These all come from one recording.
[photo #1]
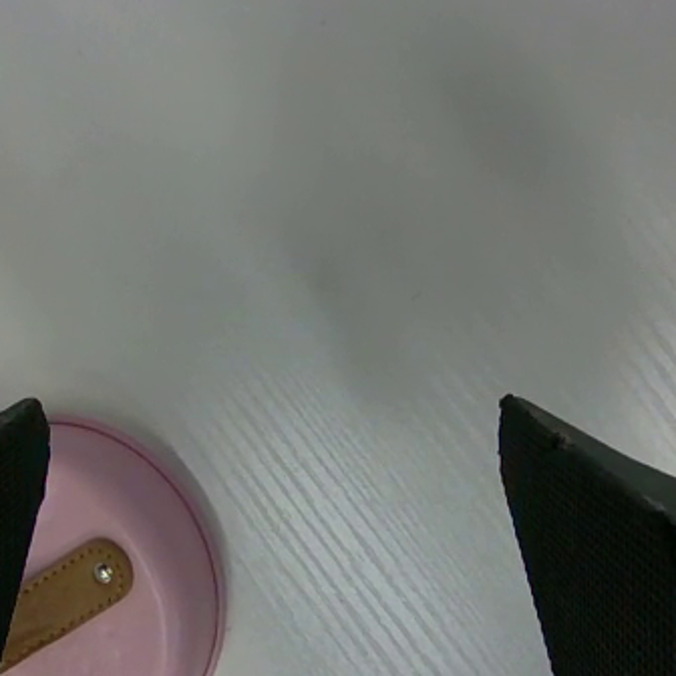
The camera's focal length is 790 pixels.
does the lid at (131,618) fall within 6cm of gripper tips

no

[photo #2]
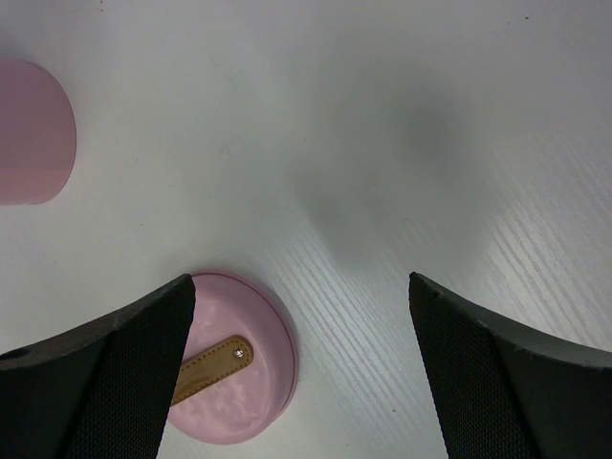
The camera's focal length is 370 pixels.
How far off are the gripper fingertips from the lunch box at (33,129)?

approximately 21.1cm

